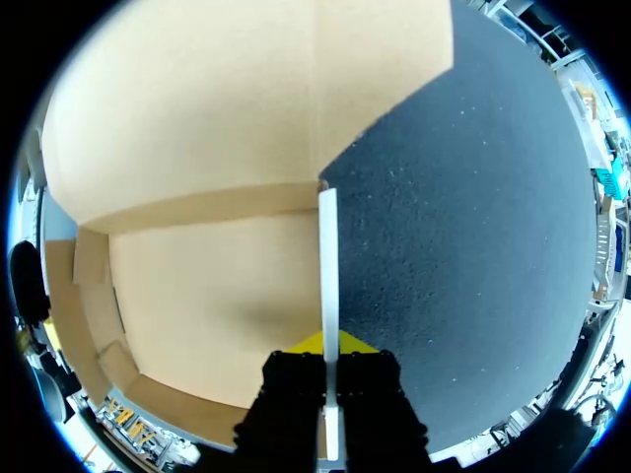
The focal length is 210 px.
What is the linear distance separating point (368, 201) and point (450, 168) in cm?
5.9

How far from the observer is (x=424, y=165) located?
0.103 metres

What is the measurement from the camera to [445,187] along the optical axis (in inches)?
4.10

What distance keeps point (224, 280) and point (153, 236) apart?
6.4 centimetres

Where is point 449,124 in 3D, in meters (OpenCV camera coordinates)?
(0.079, -0.084, 0.100)

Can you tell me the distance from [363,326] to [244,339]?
0.070 m

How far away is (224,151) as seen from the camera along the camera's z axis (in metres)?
0.095

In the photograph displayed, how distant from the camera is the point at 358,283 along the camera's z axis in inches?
4.25

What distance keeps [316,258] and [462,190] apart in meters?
0.098

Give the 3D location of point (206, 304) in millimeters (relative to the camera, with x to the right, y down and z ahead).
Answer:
(-72, 30, 103)

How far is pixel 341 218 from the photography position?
10.5 centimetres

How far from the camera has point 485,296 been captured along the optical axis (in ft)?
0.365

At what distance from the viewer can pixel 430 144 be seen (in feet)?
0.333

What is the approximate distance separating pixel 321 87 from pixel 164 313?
0.567 ft

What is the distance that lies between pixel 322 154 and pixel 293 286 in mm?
69

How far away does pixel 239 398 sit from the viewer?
10.7cm

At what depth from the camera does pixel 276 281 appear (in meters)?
0.103

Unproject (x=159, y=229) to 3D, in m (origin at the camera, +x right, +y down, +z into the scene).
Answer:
(-0.109, -0.015, 0.099)
